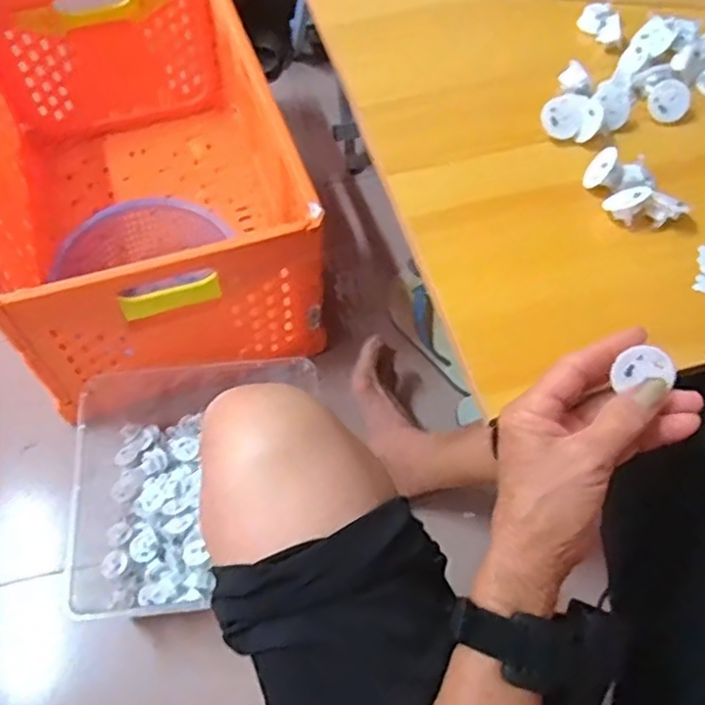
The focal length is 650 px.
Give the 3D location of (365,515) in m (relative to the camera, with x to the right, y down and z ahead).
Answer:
(0.008, 0.099, 0.392)

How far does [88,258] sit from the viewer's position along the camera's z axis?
39.71 inches

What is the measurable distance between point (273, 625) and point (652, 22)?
60.1 cm

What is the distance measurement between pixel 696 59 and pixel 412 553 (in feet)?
1.601

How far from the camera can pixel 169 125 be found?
125.5 centimetres

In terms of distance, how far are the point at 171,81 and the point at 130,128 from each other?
11.9 centimetres

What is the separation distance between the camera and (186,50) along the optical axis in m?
1.171

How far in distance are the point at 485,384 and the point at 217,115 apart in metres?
1.018

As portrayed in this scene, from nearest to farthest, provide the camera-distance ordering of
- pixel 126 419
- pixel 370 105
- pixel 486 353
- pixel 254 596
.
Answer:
pixel 254 596
pixel 486 353
pixel 370 105
pixel 126 419

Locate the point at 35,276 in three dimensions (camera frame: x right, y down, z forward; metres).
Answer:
(-0.458, -0.109, 0.929)

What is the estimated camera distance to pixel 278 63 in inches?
53.33

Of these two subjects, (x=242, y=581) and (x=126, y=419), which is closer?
(x=242, y=581)

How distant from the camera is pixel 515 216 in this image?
50.9 cm

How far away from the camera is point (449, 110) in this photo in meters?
0.566

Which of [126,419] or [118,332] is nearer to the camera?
[118,332]

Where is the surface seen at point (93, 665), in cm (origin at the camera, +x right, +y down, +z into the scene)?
(-42.6, 51.5, 104.7)

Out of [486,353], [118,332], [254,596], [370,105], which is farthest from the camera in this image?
[118,332]

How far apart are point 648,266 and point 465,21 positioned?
0.312m

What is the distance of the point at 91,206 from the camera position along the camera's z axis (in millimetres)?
1155

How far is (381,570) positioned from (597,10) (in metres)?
0.542

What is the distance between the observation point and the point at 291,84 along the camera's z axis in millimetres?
1383

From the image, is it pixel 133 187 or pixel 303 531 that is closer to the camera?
pixel 303 531

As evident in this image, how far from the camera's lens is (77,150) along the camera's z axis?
115.9 cm
